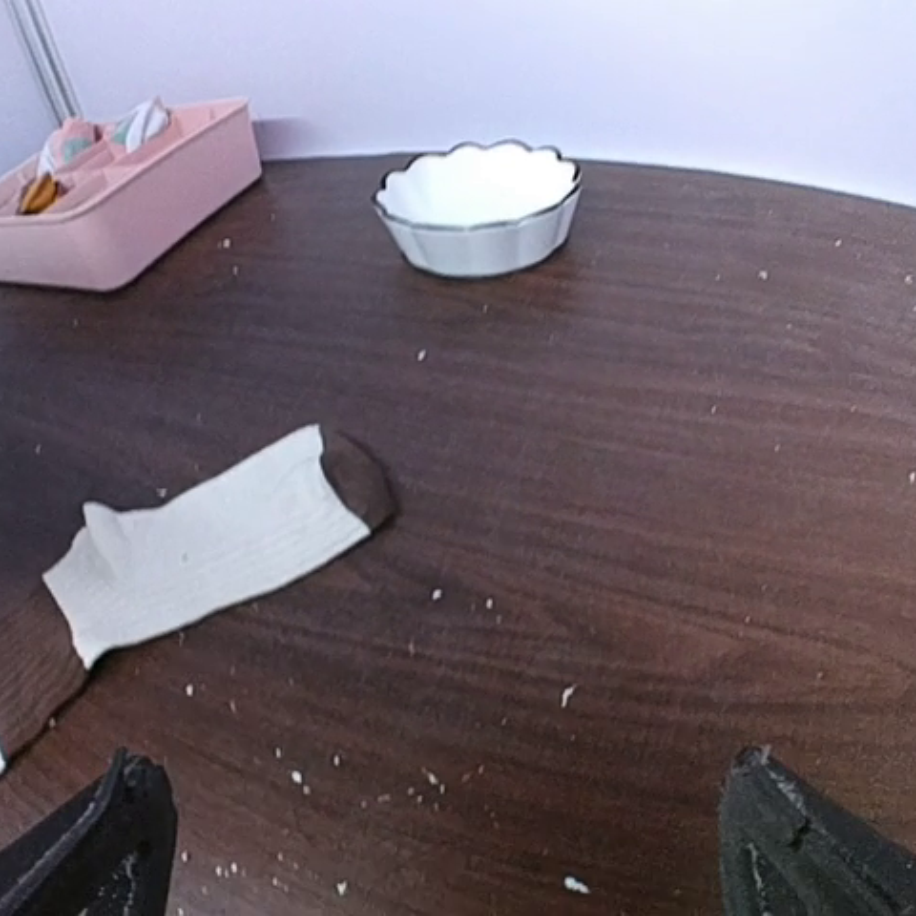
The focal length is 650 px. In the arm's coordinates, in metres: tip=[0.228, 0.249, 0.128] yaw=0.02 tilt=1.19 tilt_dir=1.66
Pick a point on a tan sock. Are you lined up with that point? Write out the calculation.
Tan sock: pixel (142, 573)
Spot straight below the gripper: (506, 878)
Error right in the image ≈ -0.162 m
Error up in the image ≈ 0.131 m
Image right, in the arm's axes = (cos(yaw), sin(yaw)) = (cos(0.02), sin(0.02)) = (1.000, 0.020)
Image up, in the arm's axes = (-sin(yaw), cos(yaw)) = (-0.020, 1.000)
Move = error right × image right + error up × image up = -0.162 × (1.000, 0.020) + 0.131 × (-0.020, 1.000) = (-0.165, 0.128) m
Target = tip + move = (0.228, 0.249) + (-0.165, 0.128) = (0.063, 0.377) m
Distance to move = √((-0.165)² + 0.128²) = 0.209 m
Lined up (within 0.02 m)? 0.209 ≥ 0.02, so no
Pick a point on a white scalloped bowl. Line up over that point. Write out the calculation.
White scalloped bowl: pixel (476, 199)
Spot straight below the gripper: (506, 878)
Error right in the image ≈ 0.014 m, after correcting for the viewing angle (in raw pixels, the point is left of the landing spot)
Error up in the image ≈ 0.430 m
Image right, in the arm's axes = (cos(yaw), sin(yaw)) = (cos(0.02), sin(0.02)) = (1.000, 0.020)
Image up, in the arm's axes = (-sin(yaw), cos(yaw)) = (-0.020, 1.000)
Move = error right × image right + error up × image up = 0.014 × (1.000, 0.020) + 0.430 × (-0.020, 1.000) = (0.005, 0.430) m
Target = tip + move = (0.228, 0.249) + (0.005, 0.430) = (0.233, 0.679) m
Distance to move = √(0.005² + 0.430²) = 0.430 m
Lined up already (within 0.02 m)? 0.430 ≥ 0.02, so no
